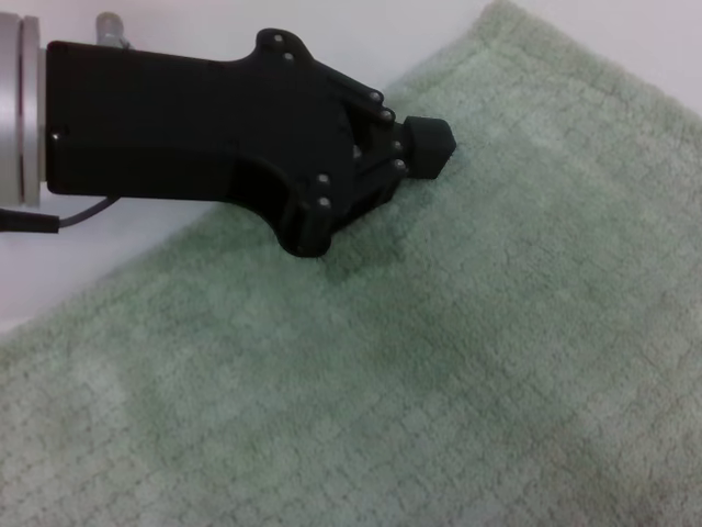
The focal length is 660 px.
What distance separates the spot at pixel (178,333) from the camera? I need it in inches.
9.7 inches
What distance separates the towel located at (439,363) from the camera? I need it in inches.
9.1 inches
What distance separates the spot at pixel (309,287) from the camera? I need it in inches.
9.9 inches
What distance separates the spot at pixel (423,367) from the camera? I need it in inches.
9.1 inches
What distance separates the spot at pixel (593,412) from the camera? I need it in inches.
8.6 inches
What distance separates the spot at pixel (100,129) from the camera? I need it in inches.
7.4 inches
